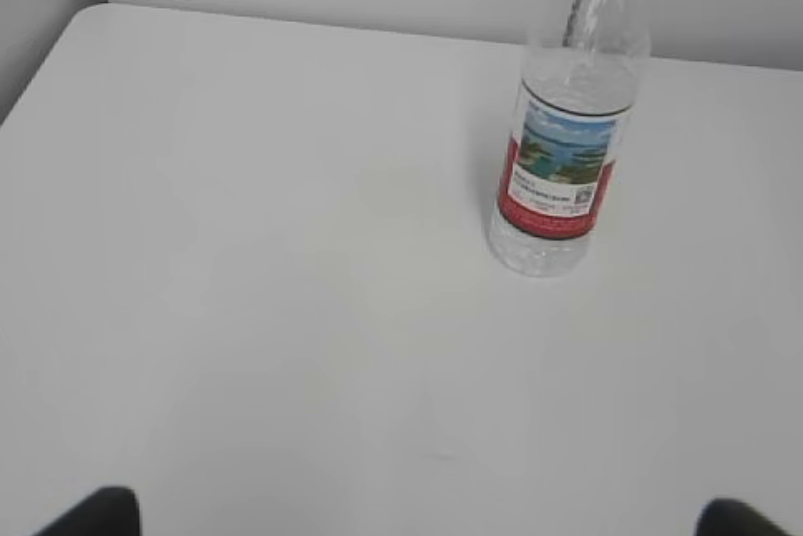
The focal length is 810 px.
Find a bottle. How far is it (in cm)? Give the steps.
Location: (584, 65)
Edge pixels: (519, 90), (626, 123)
Apparent span = sqrt((626 - 519)^2 + (123 - 90)^2) = 112 px
Physical span ≈ 5.8 cm
Depth = focal length * physical span / apparent span = 810 * 5.8 / 112 = 41.9 cm
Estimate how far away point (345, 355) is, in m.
0.455
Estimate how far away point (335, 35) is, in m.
0.700
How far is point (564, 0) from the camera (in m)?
0.407
